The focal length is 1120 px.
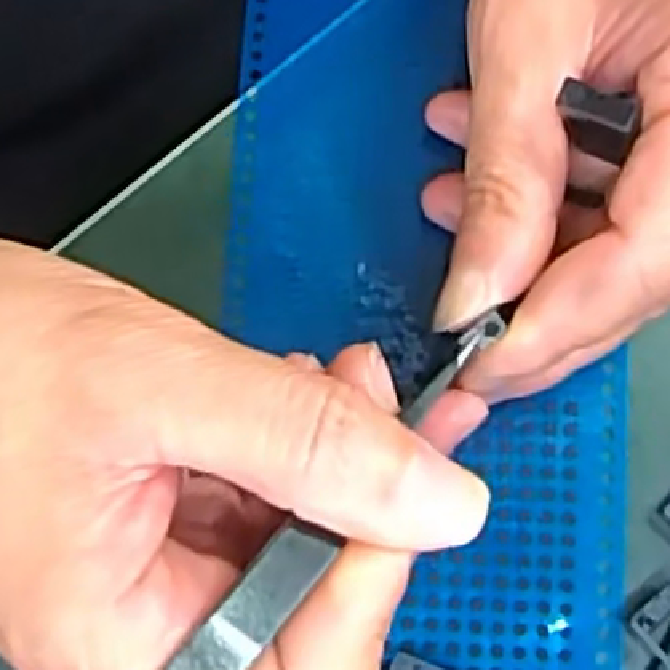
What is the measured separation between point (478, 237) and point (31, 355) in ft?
0.28

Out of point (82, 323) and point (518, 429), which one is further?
point (518, 429)

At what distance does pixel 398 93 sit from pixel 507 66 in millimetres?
53

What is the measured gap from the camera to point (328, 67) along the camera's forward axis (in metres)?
0.26

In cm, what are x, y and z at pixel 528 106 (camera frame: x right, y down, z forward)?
(3.6, -4.2, 21.1)

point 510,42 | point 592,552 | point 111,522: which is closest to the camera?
point 111,522

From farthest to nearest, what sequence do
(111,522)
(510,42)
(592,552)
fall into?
(592,552) > (510,42) > (111,522)

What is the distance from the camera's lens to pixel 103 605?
16.8 centimetres

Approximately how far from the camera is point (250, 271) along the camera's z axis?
0.25 meters

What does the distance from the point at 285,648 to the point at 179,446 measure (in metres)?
0.04

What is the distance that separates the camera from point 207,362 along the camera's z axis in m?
0.17

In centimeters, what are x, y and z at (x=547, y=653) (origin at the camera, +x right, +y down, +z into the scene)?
(4.5, 6.7, 22.7)

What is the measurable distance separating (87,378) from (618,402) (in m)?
0.12

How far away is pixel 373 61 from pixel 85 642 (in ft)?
0.50

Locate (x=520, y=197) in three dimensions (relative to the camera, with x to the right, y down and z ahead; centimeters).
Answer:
(3.5, -2.6, 21.1)

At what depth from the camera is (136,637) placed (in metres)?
0.17

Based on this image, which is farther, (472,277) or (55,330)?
(472,277)

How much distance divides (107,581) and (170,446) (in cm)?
2.2

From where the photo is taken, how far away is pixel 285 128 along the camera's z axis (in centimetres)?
26.0

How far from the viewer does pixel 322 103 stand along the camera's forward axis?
26.1cm

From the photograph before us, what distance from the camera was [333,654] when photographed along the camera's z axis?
0.558 ft

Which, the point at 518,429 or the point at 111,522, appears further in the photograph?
the point at 518,429

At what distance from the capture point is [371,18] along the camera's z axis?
0.27 meters
